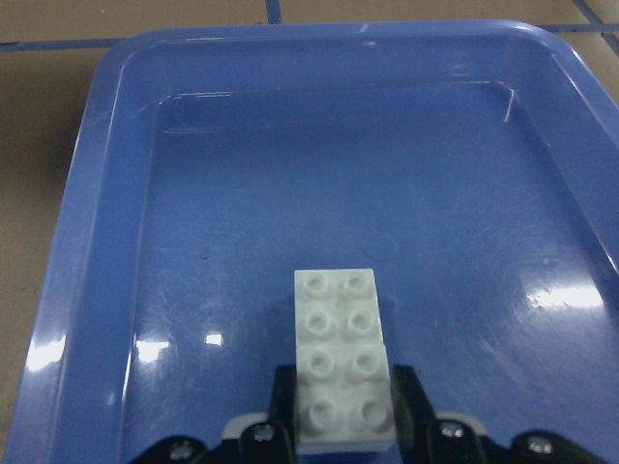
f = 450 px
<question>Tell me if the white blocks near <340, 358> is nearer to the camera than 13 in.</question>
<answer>yes</answer>
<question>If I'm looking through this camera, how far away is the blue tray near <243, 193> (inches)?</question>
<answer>9.0 in</answer>
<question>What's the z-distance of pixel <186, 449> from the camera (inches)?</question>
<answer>4.1 in</answer>
